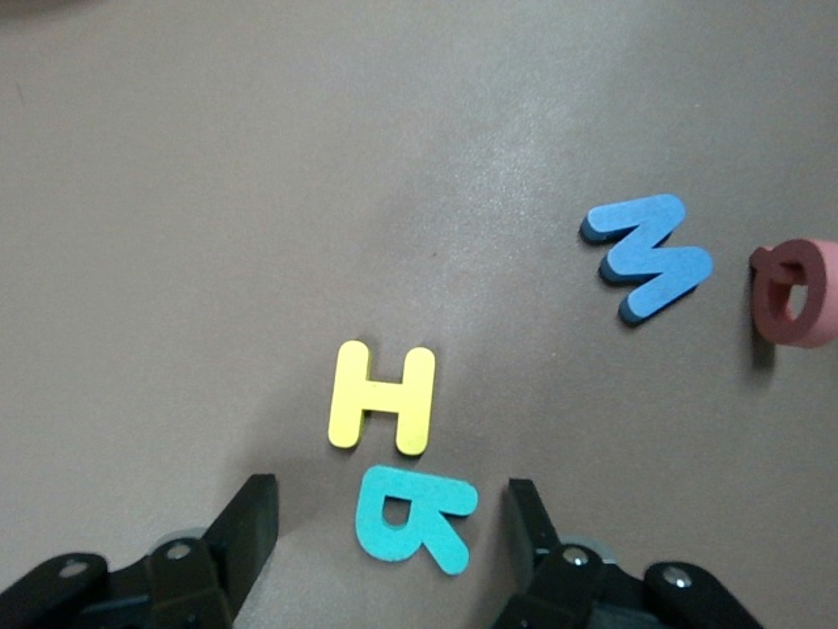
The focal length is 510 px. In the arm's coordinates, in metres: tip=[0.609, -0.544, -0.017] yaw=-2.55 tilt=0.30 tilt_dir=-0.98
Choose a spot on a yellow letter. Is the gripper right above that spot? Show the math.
Yellow letter: at (359, 393)
Spot straight below the gripper: (391, 512)
Offset right in the picture ≈ -0.008 m
Offset up in the picture ≈ 0.037 m
Picture right, in the arm's axes = (cos(yaw), sin(yaw)) = (cos(-2.55), sin(-2.55)) = (-0.830, -0.558)
Picture up, in the arm's axes = (-sin(yaw), cos(yaw)) = (0.558, -0.830)
Move = offset right × picture right + offset up × picture up = -0.008 × (-0.830, -0.558) + 0.037 × (0.558, -0.830) = (0.027, -0.026) m
Goal = tip + move = (0.609, -0.544) + (0.027, -0.026) = (0.636, -0.570) m
Length of the move = √(0.027² + (-0.026)²) = 0.037 m
Lined up (within 0.02 m)? 0.037 ≥ 0.02, so no
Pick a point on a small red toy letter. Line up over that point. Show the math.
Small red toy letter: at (804, 262)
Spot straight below the gripper: (391, 512)
Offset right in the picture ≈ 0.118 m
Offset up in the picture ≈ 0.069 m
Picture right, in the arm's axes = (cos(yaw), sin(yaw)) = (cos(-2.55), sin(-2.55)) = (-0.830, -0.558)
Picture up, in the arm's axes = (-sin(yaw), cos(yaw)) = (0.558, -0.830)
Move = offset right × picture right + offset up × picture up = 0.118 × (-0.830, -0.558) + 0.069 × (0.558, -0.830) = (-0.059, -0.123) m
Goal = tip + move = (0.609, -0.544) + (-0.059, -0.123) = (0.550, -0.667) m
Length of the move = √((-0.059)² + (-0.123)²) = 0.136 m
Lined up before moving (within 0.02 m)? 0.136 ≥ 0.02, so no
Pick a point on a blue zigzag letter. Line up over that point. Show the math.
Blue zigzag letter: at (647, 222)
Spot straight below the gripper: (391, 512)
Offset right in the picture ≈ 0.084 m
Offset up in the picture ≈ 0.089 m
Picture right, in the arm's axes = (cos(yaw), sin(yaw)) = (cos(-2.55), sin(-2.55)) = (-0.830, -0.558)
Picture up, in the arm's axes = (-sin(yaw), cos(yaw)) = (0.558, -0.830)
Move = offset right × picture right + offset up × picture up = 0.084 × (-0.830, -0.558) + 0.089 × (0.558, -0.830) = (-0.020, -0.121) m
Goal = tip + move = (0.609, -0.544) + (-0.020, -0.121) = (0.589, -0.665) m
Length of the move = √((-0.020)² + (-0.121)²) = 0.123 m
Lined up before moving (within 0.02 m)? 0.123 ≥ 0.02, so no
